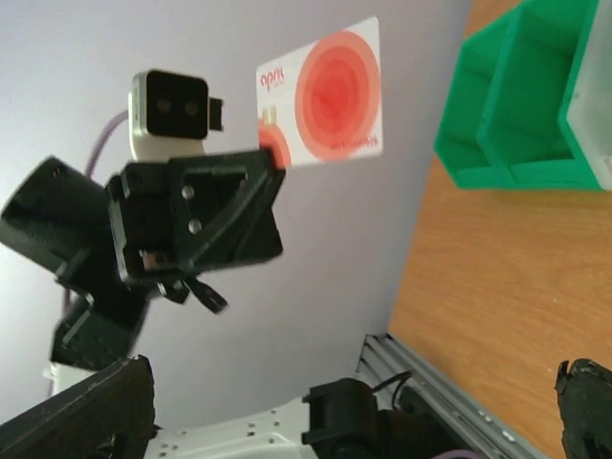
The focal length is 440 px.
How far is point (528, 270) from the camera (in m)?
0.438
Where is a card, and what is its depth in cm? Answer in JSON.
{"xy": [318, 92], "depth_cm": 19.3}
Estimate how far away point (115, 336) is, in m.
0.334
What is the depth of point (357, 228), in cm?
80.4
